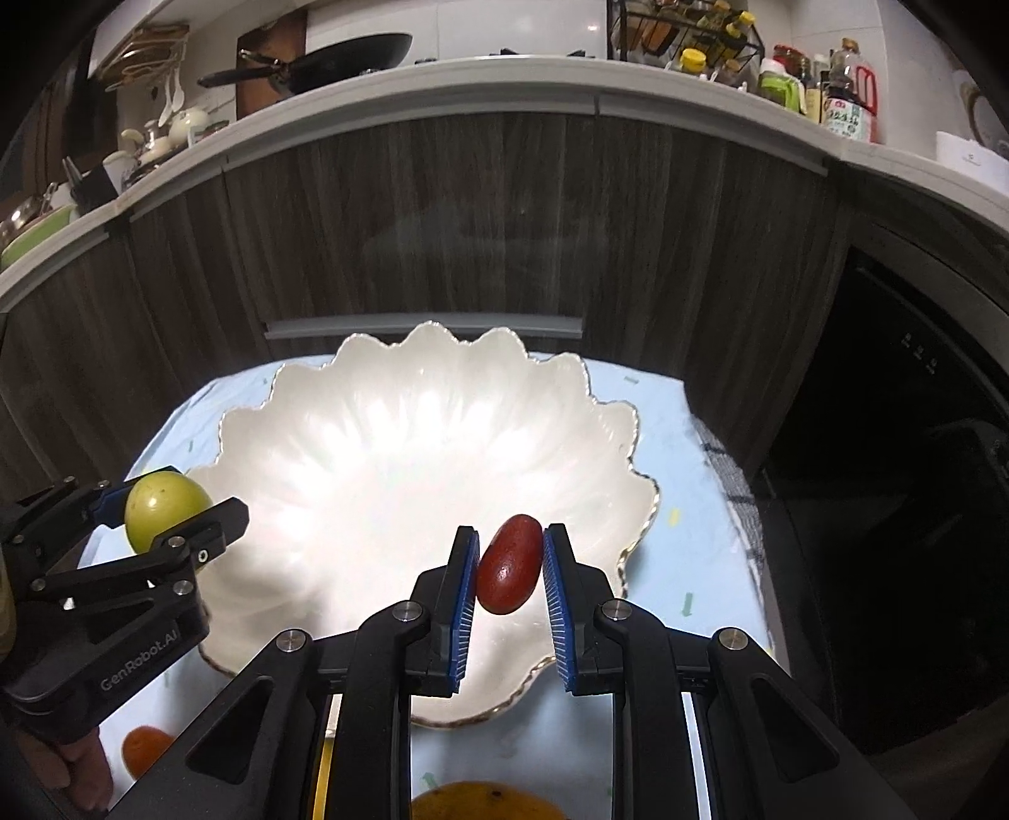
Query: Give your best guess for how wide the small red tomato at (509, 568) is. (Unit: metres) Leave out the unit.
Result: 0.016
